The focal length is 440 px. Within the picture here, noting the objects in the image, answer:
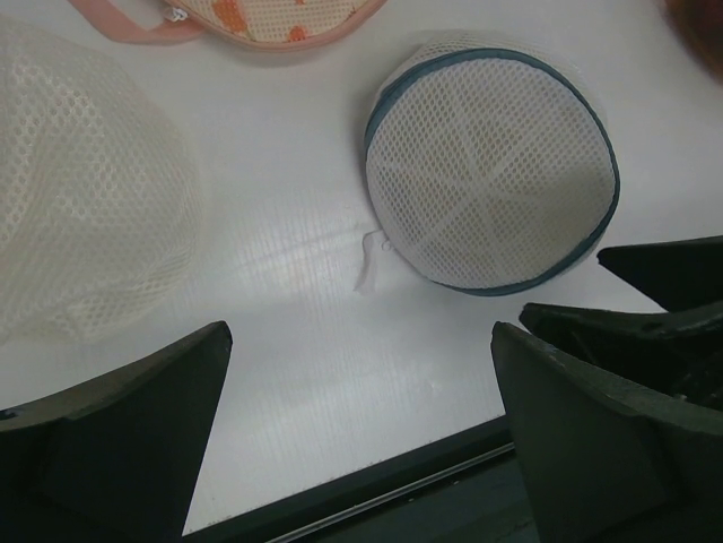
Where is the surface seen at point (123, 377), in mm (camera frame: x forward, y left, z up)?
(95, 52, -21)

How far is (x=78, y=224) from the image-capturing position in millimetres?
206

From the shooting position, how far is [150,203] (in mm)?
233

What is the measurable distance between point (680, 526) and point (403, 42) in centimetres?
34.4

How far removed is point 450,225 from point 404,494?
20.9 centimetres

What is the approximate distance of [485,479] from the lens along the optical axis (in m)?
0.365

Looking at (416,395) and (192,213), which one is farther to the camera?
(416,395)

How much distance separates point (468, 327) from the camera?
35.6 centimetres

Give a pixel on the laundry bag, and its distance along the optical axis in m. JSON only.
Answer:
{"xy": [491, 158], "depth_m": 0.281}

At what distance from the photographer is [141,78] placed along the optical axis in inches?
10.83

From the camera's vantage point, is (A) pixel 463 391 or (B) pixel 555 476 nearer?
(B) pixel 555 476

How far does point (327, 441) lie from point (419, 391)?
0.080 m

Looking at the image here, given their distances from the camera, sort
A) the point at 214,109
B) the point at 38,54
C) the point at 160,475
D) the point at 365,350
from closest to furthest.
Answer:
the point at 160,475
the point at 38,54
the point at 214,109
the point at 365,350

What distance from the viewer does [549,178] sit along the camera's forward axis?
10.88 inches

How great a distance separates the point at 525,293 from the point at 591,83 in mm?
200

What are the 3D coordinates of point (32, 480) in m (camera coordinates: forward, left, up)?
(0.061, 0.047, -0.028)

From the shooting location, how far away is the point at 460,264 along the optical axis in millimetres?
310

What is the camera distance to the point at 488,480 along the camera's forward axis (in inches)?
14.41
